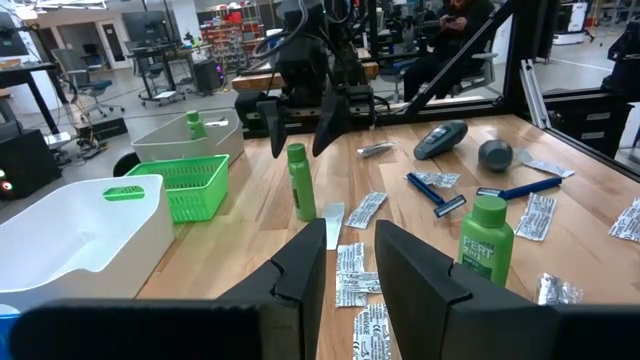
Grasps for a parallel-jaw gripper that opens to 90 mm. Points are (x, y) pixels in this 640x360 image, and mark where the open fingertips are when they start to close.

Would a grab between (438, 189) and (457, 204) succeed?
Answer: No

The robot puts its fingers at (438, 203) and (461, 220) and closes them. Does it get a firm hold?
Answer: Yes

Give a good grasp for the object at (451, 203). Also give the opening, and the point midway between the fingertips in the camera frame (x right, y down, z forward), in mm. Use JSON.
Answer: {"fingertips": [[435, 200], [469, 222]], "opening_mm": 58, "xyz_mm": [158, 34, 397]}

